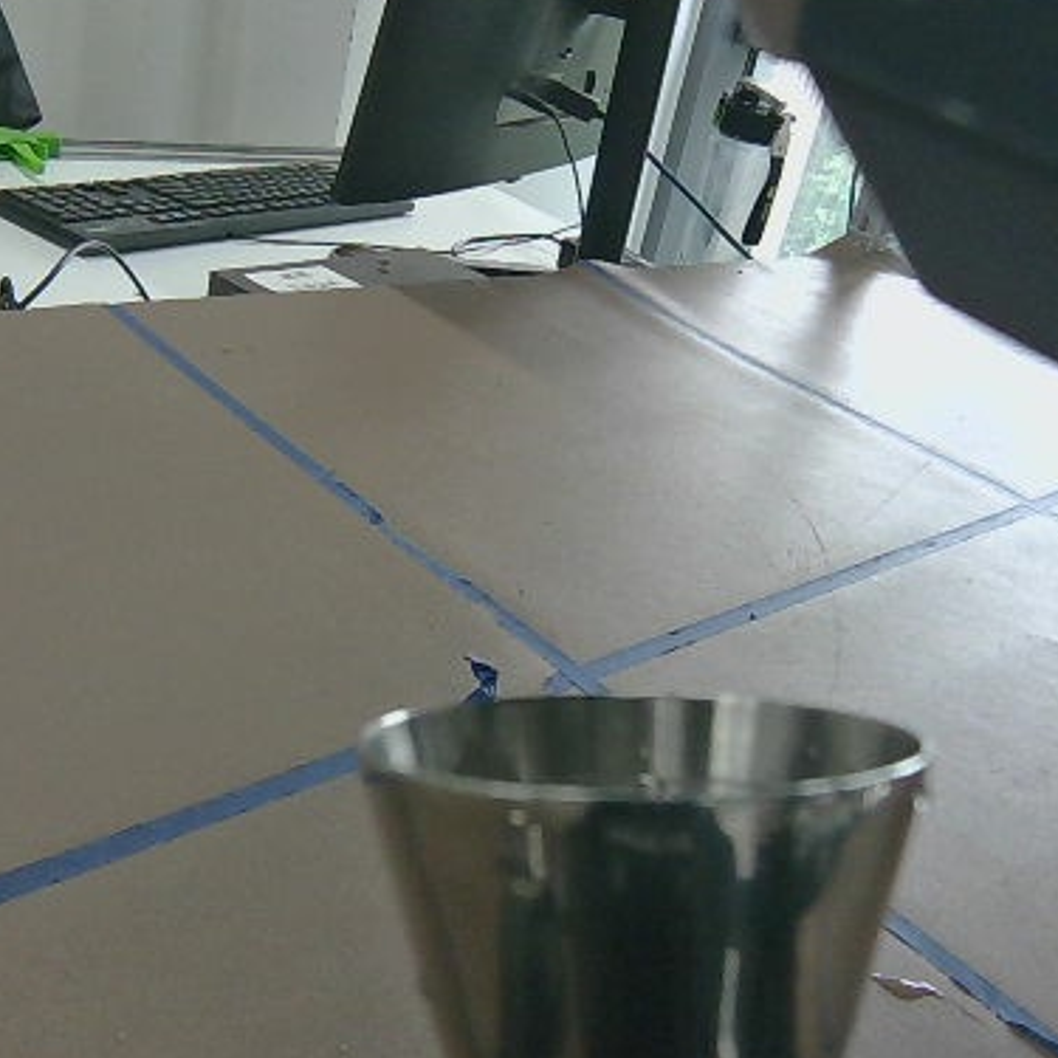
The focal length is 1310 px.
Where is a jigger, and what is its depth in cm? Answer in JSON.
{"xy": [644, 926], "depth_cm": 18.1}
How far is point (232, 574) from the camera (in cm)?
53.3
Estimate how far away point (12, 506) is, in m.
0.54
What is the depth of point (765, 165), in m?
1.24
